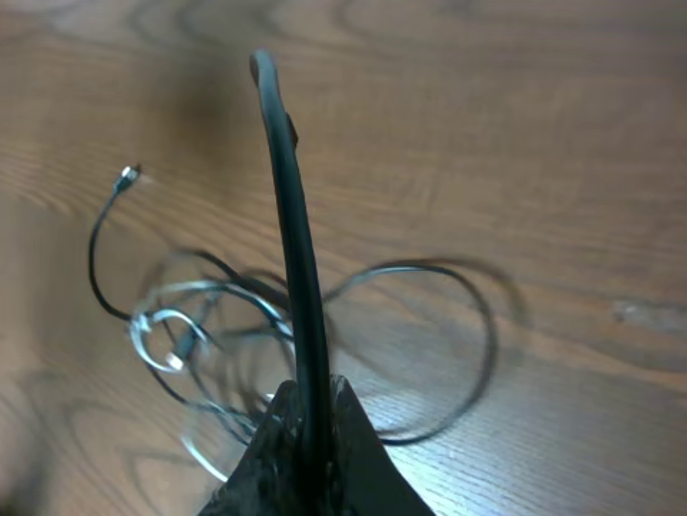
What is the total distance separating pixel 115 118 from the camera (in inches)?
20.67

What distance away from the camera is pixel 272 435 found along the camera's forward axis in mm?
72

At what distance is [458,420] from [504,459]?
0.117 feet

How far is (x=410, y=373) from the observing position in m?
0.34

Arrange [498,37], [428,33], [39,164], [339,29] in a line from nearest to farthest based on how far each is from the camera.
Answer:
1. [498,37]
2. [428,33]
3. [339,29]
4. [39,164]

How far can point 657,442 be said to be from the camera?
0.924ft

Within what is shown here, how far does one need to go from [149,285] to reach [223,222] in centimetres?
11.2

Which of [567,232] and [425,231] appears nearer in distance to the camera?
[567,232]

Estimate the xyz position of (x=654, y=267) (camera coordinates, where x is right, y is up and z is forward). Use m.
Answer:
(0.185, -0.006, 0.293)

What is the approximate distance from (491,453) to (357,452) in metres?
0.29

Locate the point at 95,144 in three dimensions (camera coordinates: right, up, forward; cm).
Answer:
(-30.1, 13.8, 53.5)

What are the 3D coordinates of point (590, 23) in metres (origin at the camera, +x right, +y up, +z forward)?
(0.165, 0.157, 0.324)

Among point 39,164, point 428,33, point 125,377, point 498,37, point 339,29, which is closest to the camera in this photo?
point 498,37

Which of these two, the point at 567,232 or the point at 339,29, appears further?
the point at 339,29

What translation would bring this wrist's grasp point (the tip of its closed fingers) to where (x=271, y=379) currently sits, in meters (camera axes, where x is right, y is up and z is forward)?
(-0.053, -0.069, 0.299)

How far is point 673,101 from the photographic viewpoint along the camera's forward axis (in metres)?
0.30

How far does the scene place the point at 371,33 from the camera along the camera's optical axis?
1.294 ft

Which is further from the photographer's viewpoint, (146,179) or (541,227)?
(146,179)

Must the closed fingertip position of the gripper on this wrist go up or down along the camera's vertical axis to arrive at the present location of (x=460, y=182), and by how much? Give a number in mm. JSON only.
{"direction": "up", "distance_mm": 89}

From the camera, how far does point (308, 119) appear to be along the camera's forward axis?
410mm

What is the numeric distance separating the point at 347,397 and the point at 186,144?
1.445 ft

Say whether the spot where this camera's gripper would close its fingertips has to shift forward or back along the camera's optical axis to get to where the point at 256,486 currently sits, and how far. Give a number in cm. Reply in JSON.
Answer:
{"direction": "back", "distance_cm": 3.6}

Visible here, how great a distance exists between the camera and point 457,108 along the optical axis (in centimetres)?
35.5

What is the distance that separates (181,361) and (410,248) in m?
0.25

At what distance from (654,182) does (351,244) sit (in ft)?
0.67

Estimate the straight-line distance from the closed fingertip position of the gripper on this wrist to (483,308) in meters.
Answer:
0.26

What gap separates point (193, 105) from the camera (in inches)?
18.62
